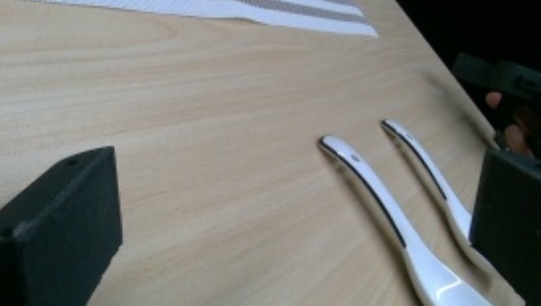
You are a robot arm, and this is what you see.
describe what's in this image Two glossy white spoons with dark edging lie on a light wood-grain table between black gripper jaws, with a striped white and grey mat at the top and part of a hand holding a dark object at the right.
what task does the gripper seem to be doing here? Probably picking up a spoon
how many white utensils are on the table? Two
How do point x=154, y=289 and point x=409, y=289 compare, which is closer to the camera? point x=154, y=289
